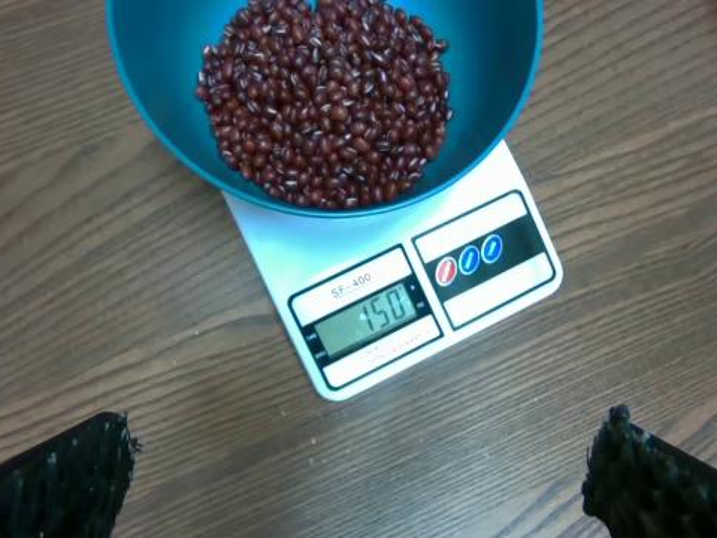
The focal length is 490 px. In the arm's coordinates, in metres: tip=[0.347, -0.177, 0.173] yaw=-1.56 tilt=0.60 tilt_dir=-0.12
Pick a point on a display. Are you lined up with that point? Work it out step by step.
Display: pixel (371, 314)
Spot straight below the gripper: (339, 375)
Error right in the image ≈ 0.016 m
Error up in the image ≈ 0.033 m
Image right, in the arm's axes = (cos(yaw), sin(yaw)) = (cos(-1.56), sin(-1.56)) = (0.011, -1.000)
Image up, in the arm's axes = (-sin(yaw), cos(yaw)) = (1.000, 0.011)
Move = error right × image right + error up × image up = 0.016 × (0.011, -1.000) + 0.033 × (1.000, 0.011) = (0.033, -0.016) m
Goal = tip + move = (0.347, -0.177) + (0.033, -0.016) = (0.380, -0.193) m
Length of the move = √(0.033² + (-0.016)²) = 0.037 m
Lined up (within 0.02 m)? 0.037 ≥ 0.02, so no
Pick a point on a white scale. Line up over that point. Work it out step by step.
White scale: pixel (271, 247)
Spot straight below the gripper: (339, 375)
Error right in the image ≈ -0.037 m
Error up in the image ≈ 0.066 m
Image right, in the arm's axes = (cos(yaw), sin(yaw)) = (cos(-1.56), sin(-1.56)) = (0.011, -1.000)
Image up, in the arm's axes = (-sin(yaw), cos(yaw)) = (1.000, 0.011)
Move = error right × image right + error up × image up = -0.037 × (0.011, -1.000) + 0.066 × (1.000, 0.011) = (0.066, 0.038) m
Goal = tip + move = (0.347, -0.177) + (0.066, 0.038) = (0.413, -0.139) m
Length of the move = √(0.066² + 0.038²) = 0.076 m
Lined up to begin with (within 0.02 m)? 0.076 ≥ 0.02, so no
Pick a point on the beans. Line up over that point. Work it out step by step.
Beans: pixel (326, 102)
Spot straight below the gripper: (339, 375)
Error right in the image ≈ -0.010 m
Error up in the image ≈ 0.128 m
Image right, in the arm's axes = (cos(yaw), sin(yaw)) = (cos(-1.56), sin(-1.56)) = (0.011, -1.000)
Image up, in the arm's axes = (-sin(yaw), cos(yaw)) = (1.000, 0.011)
Move = error right × image right + error up × image up = -0.010 × (0.011, -1.000) + 0.128 × (1.000, 0.011) = (0.128, 0.011) m
Goal = tip + move = (0.347, -0.177) + (0.128, 0.011) = (0.475, -0.166) m
Length of the move = √(0.128² + 0.011²) = 0.128 m
Lined up to begin with (within 0.02 m)? 0.128 ≥ 0.02, so no
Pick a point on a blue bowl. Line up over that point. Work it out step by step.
Blue bowl: pixel (159, 82)
Spot straight below the gripper: (339, 375)
Error right in the image ≈ -0.079 m
Error up in the image ≈ 0.125 m
Image right, in the arm's axes = (cos(yaw), sin(yaw)) = (cos(-1.56), sin(-1.56)) = (0.011, -1.000)
Image up, in the arm's axes = (-sin(yaw), cos(yaw)) = (1.000, 0.011)
Move = error right × image right + error up × image up = -0.079 × (0.011, -1.000) + 0.125 × (1.000, 0.011) = (0.124, 0.080) m
Goal = tip + move = (0.347, -0.177) + (0.124, 0.080) = (0.471, -0.097) m
Length of the move = √(0.124² + 0.080²) = 0.148 m
Lined up to begin with (within 0.02 m)? 0.148 ≥ 0.02, so no
